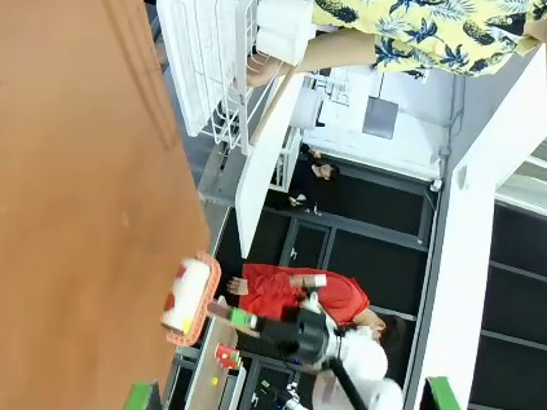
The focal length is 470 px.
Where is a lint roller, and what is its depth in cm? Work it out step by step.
Position in the image: (188, 302)
Opposite edges: (174, 343), (206, 254)
Span in the image = √((206 − 174)² + (343 − 254)²) = 95 px
True span ≈ 14.0 cm
Distance = focal length × true span / span in the image = 470 × 14.0 / 95 = 69.3 cm
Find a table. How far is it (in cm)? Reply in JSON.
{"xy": [3, 202], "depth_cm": 38.3}
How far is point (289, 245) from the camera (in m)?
3.864
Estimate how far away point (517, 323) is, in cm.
359.5
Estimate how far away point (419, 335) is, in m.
3.623
